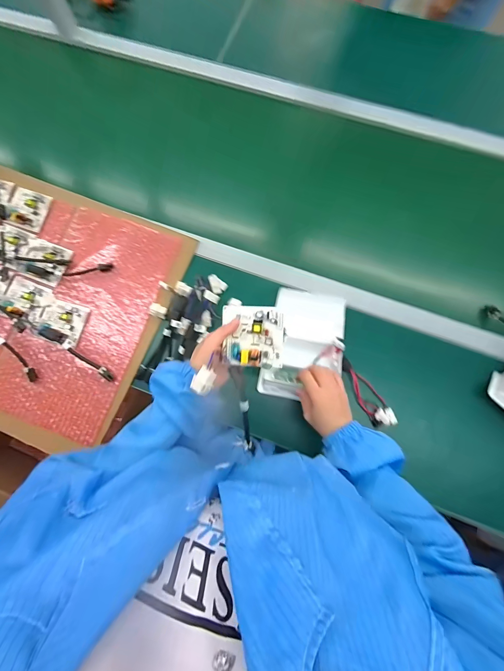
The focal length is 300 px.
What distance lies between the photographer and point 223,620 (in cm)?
19.5

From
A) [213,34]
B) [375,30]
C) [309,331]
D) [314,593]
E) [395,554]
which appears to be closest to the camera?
[314,593]

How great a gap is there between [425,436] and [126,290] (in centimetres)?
69.1

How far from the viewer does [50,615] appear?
0.17 meters

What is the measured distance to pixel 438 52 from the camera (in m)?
1.03

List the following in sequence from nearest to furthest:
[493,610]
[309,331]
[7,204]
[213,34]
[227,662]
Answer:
[227,662] < [493,610] < [309,331] < [7,204] < [213,34]

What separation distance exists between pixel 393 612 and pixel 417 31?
1.54m

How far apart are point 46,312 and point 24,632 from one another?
0.58 metres

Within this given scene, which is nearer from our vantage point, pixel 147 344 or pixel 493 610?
pixel 493 610

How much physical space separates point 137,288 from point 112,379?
190mm

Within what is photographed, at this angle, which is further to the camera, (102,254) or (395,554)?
(102,254)

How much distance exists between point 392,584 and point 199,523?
0.15m

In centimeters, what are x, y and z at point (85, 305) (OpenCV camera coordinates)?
(-34.7, -6.2, 62.2)

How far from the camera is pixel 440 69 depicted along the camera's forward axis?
3.466 feet

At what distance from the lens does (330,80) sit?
117.0 cm

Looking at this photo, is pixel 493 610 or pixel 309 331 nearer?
pixel 493 610

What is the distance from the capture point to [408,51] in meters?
1.06

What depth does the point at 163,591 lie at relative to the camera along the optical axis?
202 millimetres

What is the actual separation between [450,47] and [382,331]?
41.00 inches

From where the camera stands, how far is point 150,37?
34.07 inches

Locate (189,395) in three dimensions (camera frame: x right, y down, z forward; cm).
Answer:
(-8.1, 7.8, 38.8)

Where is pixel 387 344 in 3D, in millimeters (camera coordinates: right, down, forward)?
(343, 22, 757)

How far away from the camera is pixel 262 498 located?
274 mm
